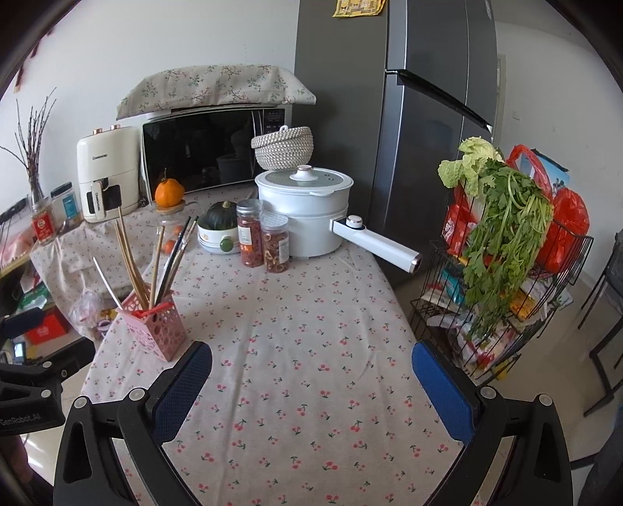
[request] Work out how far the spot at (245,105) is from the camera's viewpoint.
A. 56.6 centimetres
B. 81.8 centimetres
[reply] A
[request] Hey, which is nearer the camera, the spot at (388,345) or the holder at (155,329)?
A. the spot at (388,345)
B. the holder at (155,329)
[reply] B
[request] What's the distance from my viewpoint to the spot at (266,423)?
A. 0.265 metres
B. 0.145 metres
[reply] A
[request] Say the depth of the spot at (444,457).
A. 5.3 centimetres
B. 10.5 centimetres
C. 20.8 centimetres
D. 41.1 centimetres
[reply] C
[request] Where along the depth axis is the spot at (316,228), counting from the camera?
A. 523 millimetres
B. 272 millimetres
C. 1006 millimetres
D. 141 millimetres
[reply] A
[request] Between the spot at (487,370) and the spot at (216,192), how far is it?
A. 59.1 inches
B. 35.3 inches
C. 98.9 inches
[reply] B
